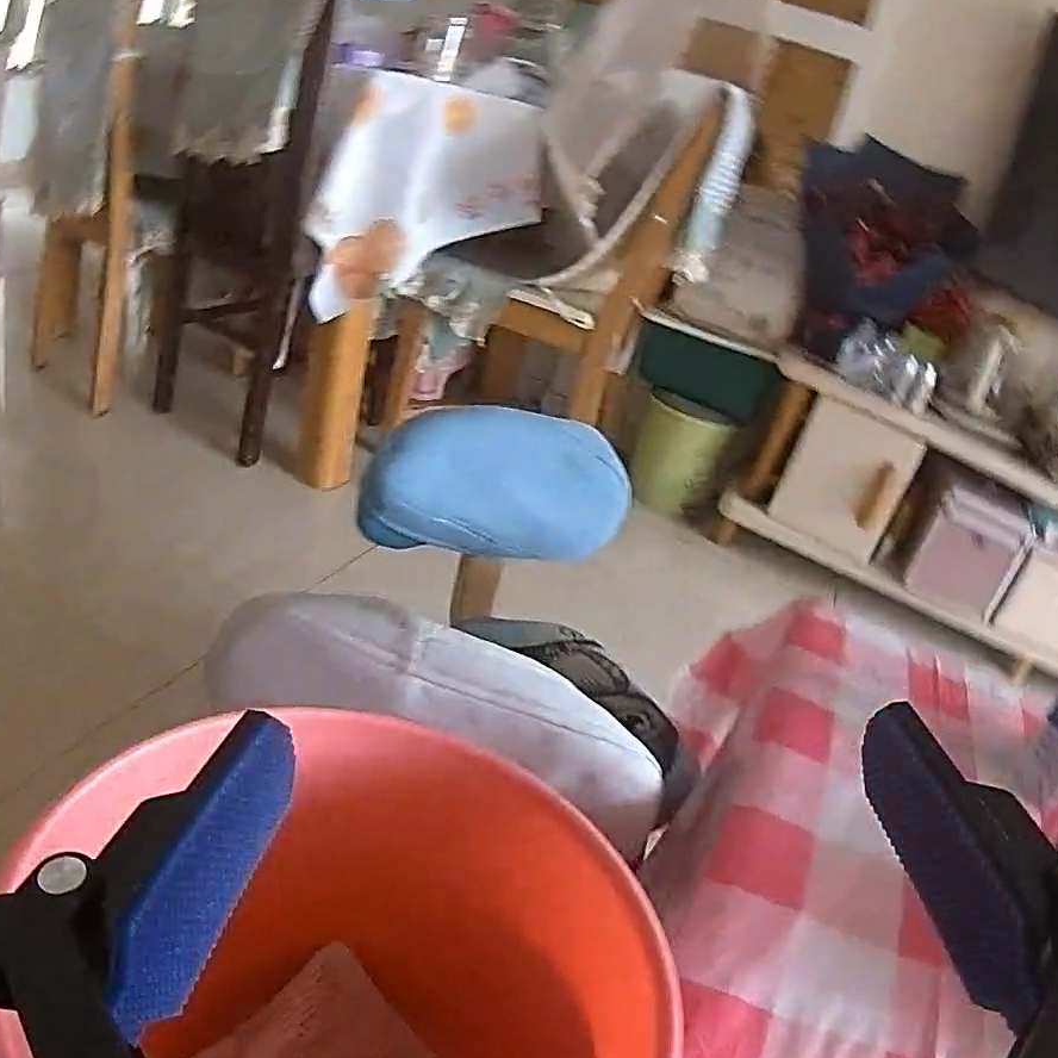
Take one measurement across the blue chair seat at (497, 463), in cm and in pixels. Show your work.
Real size ≈ 13.2 cm
Edges: (487, 557), (504, 407)
Apparent size = √((504 - 487)² + (557 - 407)²) = 151 px
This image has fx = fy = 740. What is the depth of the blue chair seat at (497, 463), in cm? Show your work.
Distance from the camera = focal length × real size / apparent size = 740 × 13.2 / 151 = 64.7 cm
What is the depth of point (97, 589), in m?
0.927
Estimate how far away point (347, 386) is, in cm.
127.2
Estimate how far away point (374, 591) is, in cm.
113.7
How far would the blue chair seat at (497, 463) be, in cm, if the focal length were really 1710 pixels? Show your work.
Distance from the camera = focal length × real size / apparent size = 1710 × 13.2 / 151 = 149.5 cm
